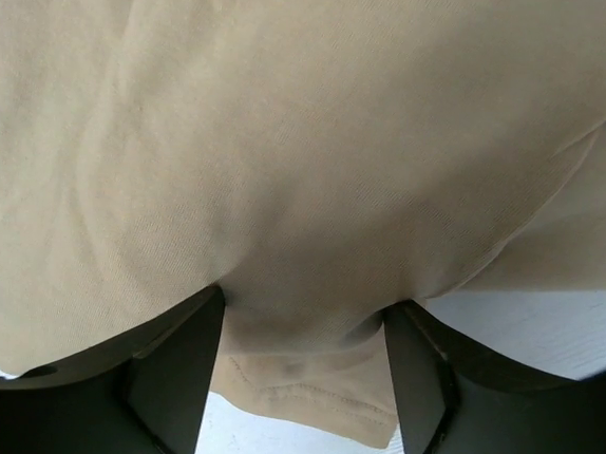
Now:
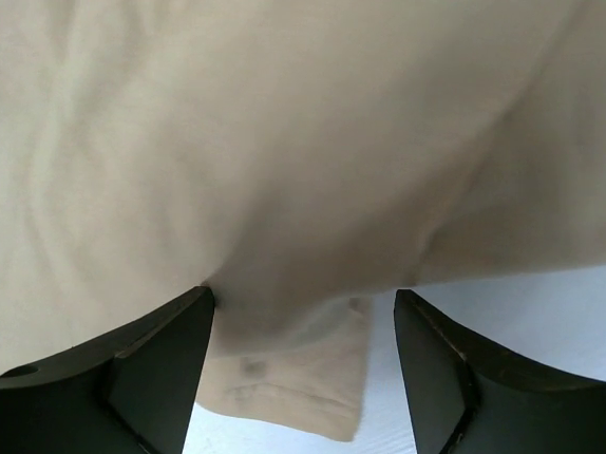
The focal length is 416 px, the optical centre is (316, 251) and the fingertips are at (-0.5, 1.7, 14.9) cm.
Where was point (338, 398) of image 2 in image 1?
[375, 403]
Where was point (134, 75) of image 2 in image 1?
[198, 53]
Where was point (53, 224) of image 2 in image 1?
[98, 208]
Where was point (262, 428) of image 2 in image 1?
[291, 428]
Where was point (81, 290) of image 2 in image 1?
[124, 279]
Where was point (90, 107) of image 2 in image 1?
[148, 85]
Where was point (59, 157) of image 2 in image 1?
[110, 138]
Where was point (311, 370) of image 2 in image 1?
[350, 373]
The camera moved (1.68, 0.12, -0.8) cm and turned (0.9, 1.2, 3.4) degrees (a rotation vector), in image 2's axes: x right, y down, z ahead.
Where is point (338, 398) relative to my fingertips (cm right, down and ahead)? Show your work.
In image 1: (375, 403)
Lens distortion: small
With the camera's turn undone = (375, 403) rotated by (-0.9, -1.2, -3.4) degrees = (376, 406)
Shift in x = 376 − 338 = 38 px
Pixels from centre = 376 − 316 = 60 px
Depth = (focal length × move right − pixels from centre × move ahead) / shift = (416 × 1.68 − 60 × (-0.8)) / 38 = (698.88 − (-48)) / 38 = 746.88 / 38 = 19.7 cm
Right of the camera = (x − centre x) × depth / focal length = (338 − 316) × 19.7 / 416 = 1.0 cm
Down from the camera = (y − centre y) × depth / focal length = (398 − 251) × 19.7 / 416 = 7.0 cm
Offset = (right, down, depth) − fingertips = (1.0, 7.0, 19.7) − (-0.5, 1.7, 14.9) = (1.5, 5.3, 4.8) cm
Between the fingers? no
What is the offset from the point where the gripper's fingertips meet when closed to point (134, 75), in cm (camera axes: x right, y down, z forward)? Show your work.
In image 1: (198, 53)
Lens distortion: small
With the camera's turn undone = (198, 53) rotated by (-0.9, -1.2, -3.4) degrees = (178, 67)
Shift in x = 178 − 134 = 44 px
Pixels from centre = 178 − 316 = -138 px
Depth = (focal length × move right − pixels from centre × move ahead) / shift = (416 × 1.68 − (-138) × (-0.8)) / 44 = (698.88 − 110.4) / 44 = 588.48 / 44 = 13.4 cm
Right of the camera = (x − centre x) × depth / focal length = (134 − 316) × 13.4 / 416 = -5.9 cm
Down from the camera = (y − centre y) × depth / focal length = (75 − 251) × 13.4 / 416 = -5.7 cm
Offset = (right, down, depth) − fingertips = (-5.9, -5.7, 13.4) − (-0.5, 1.7, 14.9) = (-5.4, -7.4, -1.5) cm
Between the fingers? no
